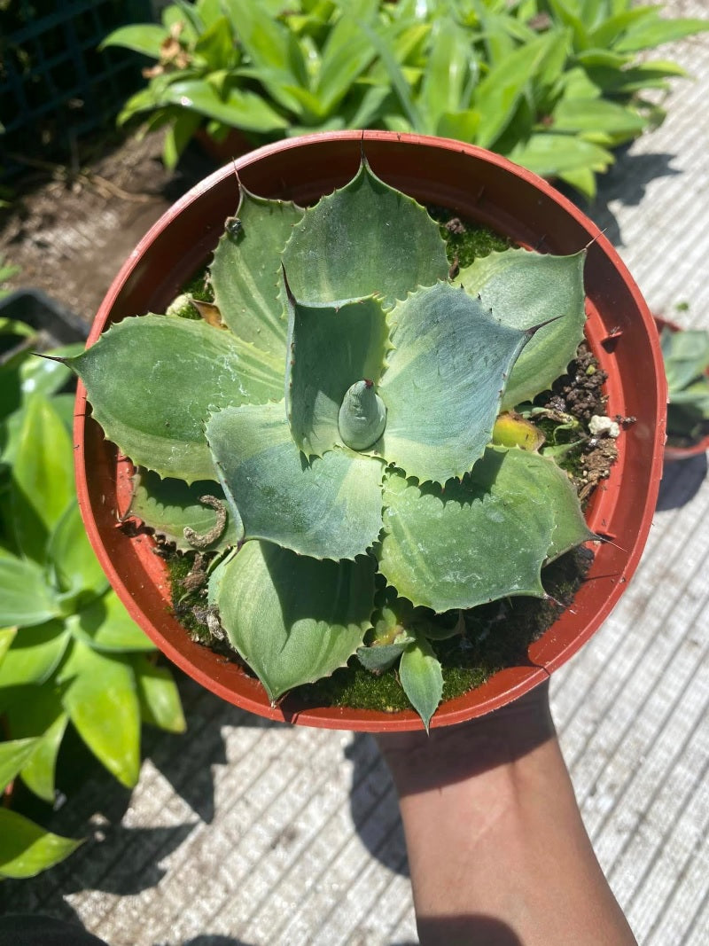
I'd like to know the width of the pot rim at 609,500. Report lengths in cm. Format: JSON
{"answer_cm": 17.1}
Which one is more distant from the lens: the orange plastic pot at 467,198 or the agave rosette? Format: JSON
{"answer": "orange plastic pot"}
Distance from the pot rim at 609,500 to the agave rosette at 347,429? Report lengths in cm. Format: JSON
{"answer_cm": 8.6}
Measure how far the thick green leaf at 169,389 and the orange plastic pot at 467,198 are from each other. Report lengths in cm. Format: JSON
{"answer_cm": 11.2}
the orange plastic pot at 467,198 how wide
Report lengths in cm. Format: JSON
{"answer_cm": 17.8}
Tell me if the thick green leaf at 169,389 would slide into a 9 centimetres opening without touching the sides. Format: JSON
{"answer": true}
